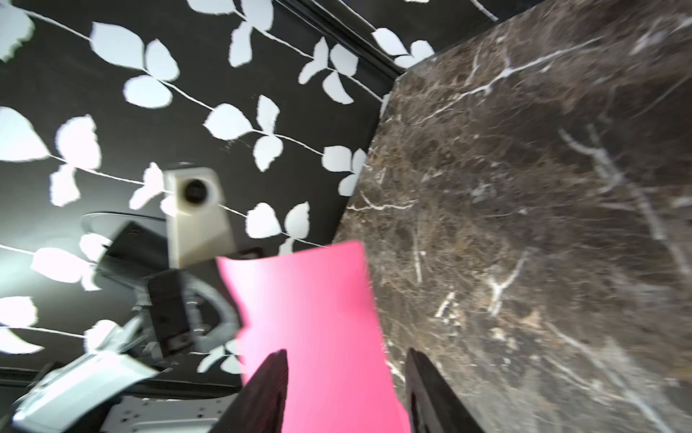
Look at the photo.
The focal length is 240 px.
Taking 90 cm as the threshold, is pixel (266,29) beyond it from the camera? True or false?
False.

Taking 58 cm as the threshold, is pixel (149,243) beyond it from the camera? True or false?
False.

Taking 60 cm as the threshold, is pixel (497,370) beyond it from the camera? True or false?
False.

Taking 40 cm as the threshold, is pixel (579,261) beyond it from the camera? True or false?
False.

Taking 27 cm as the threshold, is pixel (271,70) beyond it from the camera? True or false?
True.

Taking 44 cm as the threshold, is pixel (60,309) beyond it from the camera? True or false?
True.

